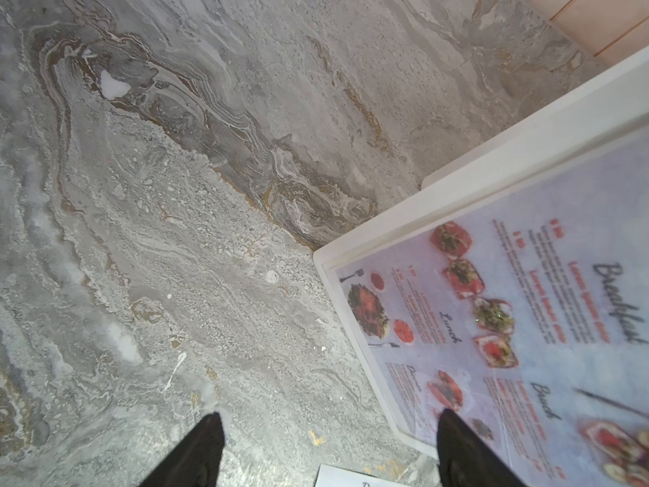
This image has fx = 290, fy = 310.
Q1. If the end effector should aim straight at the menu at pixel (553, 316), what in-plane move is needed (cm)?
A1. 8.4 cm right / 2.2 cm up

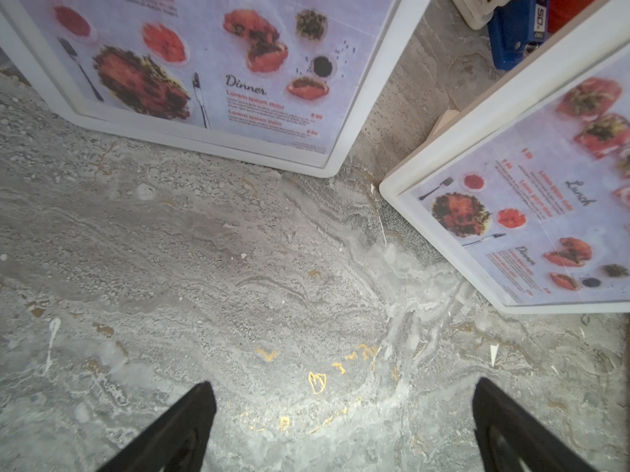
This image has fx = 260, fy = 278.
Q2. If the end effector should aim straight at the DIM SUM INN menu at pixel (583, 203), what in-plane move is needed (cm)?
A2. 13.2 cm right / 4.0 cm up

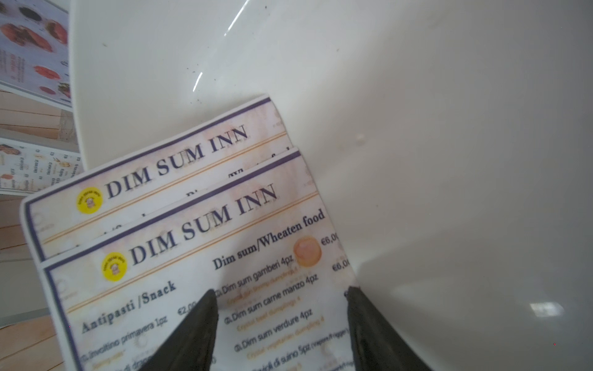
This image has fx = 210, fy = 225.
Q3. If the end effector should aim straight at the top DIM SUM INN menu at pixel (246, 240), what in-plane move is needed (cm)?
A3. 2.0 cm left / 2.0 cm up

